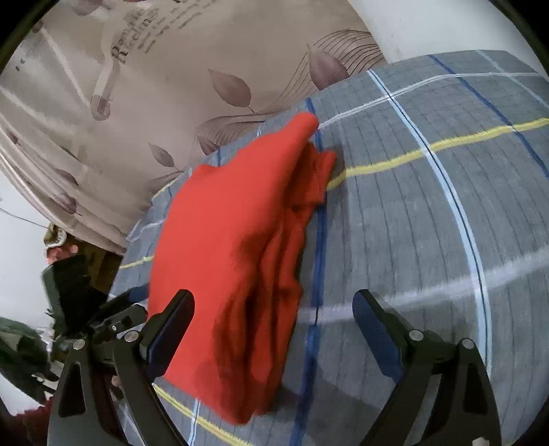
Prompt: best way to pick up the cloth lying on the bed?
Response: Pinch a raised fold from above and lift slowly so it doesn't drag the cover underneath.

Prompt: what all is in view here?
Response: A red cloth, a plaid bed cover, a pillow or cover with a leaf print, and dark gripper fingers.

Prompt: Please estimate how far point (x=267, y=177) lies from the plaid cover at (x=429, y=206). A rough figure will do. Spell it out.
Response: Twelve centimetres

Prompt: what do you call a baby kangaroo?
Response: A joey

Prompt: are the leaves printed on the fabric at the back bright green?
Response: No, they're brownish.

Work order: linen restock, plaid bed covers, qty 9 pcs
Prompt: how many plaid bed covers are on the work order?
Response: The work order lists 9 pcs of plaid bed covers.

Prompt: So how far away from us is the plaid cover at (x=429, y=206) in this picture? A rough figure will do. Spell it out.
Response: Eleven centimetres

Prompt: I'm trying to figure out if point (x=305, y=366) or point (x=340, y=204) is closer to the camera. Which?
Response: Point (x=305, y=366)

